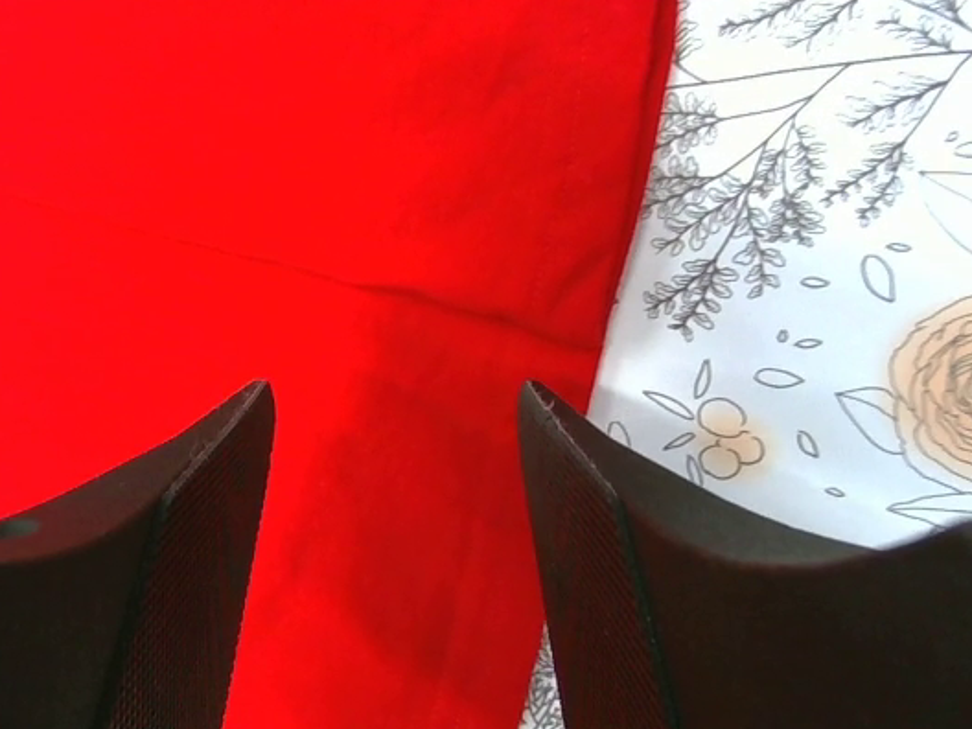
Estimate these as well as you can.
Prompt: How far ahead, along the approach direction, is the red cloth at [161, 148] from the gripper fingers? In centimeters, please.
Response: Around 8.4 cm forward.

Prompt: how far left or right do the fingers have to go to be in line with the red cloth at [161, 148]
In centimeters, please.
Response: Around 6.7 cm to the left.

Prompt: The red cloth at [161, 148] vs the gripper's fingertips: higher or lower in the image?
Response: The red cloth at [161, 148] is higher in the image.

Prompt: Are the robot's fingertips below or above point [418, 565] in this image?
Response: The robot's fingertips appear above point [418, 565] in the image.

